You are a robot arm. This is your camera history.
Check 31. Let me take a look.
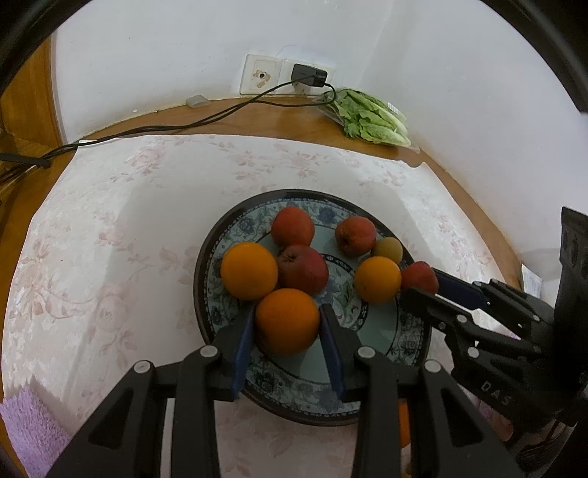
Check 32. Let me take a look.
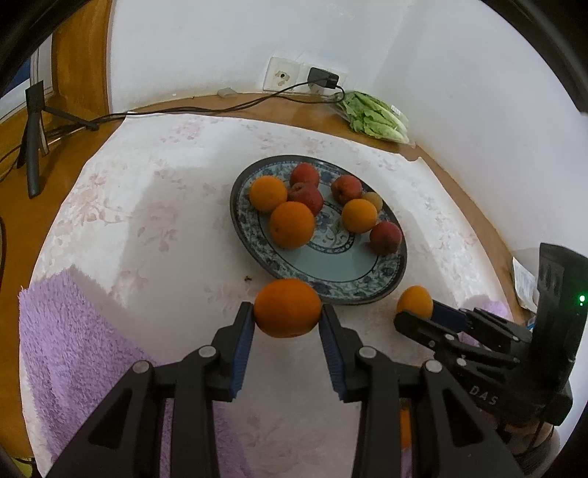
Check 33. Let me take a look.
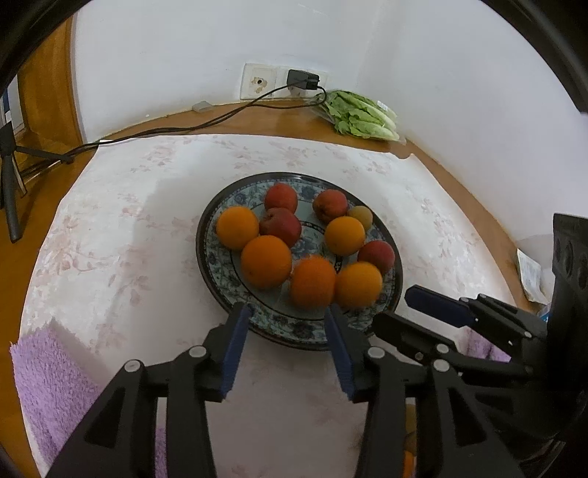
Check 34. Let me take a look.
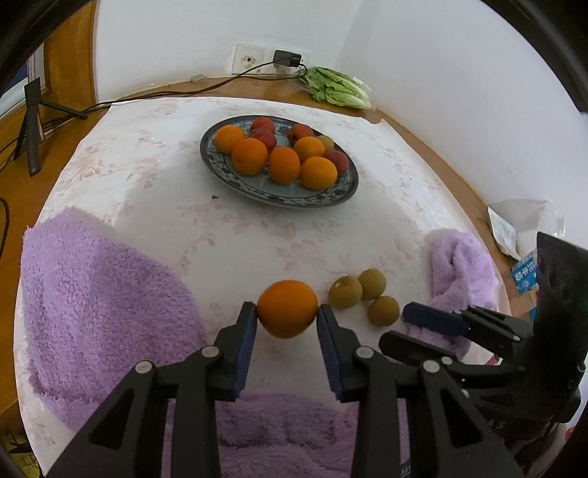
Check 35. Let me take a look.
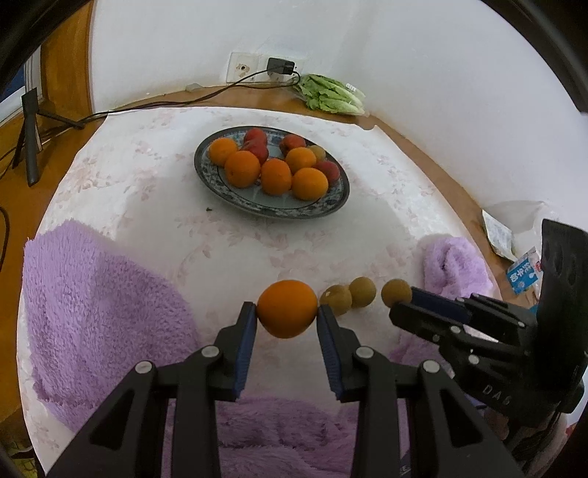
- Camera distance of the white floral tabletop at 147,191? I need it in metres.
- About 0.188 m.
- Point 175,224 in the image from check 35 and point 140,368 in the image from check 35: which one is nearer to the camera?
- Point 140,368 in the image from check 35.
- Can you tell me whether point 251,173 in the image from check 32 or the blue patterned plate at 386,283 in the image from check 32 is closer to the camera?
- The blue patterned plate at 386,283 in the image from check 32.
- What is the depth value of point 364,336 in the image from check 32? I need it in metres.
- About 0.161 m.
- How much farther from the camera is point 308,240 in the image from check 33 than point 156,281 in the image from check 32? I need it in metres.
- 0.059 m.
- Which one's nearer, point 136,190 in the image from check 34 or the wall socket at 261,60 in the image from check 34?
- Point 136,190 in the image from check 34.
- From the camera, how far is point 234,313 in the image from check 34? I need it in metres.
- About 0.140 m.
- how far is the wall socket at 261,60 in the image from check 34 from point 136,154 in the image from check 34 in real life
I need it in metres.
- About 0.472 m.
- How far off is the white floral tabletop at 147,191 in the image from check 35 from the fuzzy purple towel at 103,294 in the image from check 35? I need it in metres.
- About 0.121 m.
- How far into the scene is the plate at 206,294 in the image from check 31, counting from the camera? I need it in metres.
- About 0.119 m.
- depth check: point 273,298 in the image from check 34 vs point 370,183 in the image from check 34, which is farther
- Point 370,183 in the image from check 34.
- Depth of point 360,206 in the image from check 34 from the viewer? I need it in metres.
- About 0.240 m.
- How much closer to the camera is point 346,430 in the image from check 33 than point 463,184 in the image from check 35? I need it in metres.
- 0.403 m.
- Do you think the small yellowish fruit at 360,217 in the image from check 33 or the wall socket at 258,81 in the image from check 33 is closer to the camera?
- The small yellowish fruit.
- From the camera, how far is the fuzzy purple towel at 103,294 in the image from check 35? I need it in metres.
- About 0.106 m.
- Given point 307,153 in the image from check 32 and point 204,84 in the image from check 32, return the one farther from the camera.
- Point 204,84 in the image from check 32.
